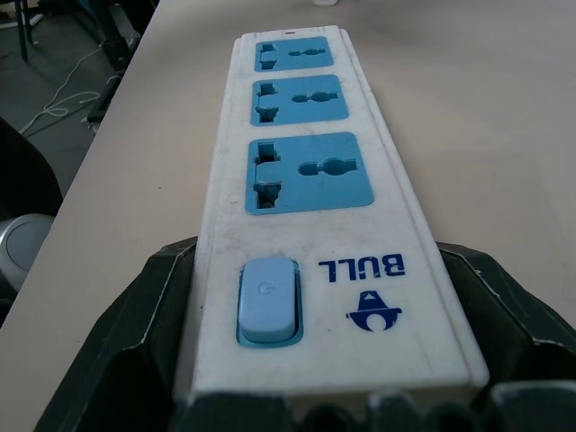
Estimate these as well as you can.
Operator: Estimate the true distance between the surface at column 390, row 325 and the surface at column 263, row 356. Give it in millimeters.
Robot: 24 millimeters
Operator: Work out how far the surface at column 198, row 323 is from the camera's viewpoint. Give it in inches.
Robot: 2.7 inches
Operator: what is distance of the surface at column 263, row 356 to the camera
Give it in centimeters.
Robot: 6.3 centimeters
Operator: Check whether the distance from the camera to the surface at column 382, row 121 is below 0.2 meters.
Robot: yes
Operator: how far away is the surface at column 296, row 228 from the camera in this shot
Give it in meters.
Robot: 0.081 meters
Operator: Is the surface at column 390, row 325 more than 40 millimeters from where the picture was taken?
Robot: yes
